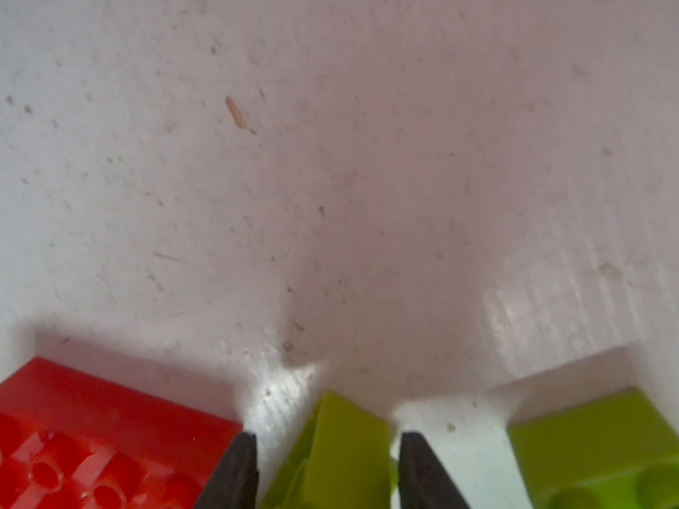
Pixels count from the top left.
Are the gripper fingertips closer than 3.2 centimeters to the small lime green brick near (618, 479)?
No.
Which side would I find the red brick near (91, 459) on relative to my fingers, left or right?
Left.
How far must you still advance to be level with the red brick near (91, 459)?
Around 0.8 centimeters.
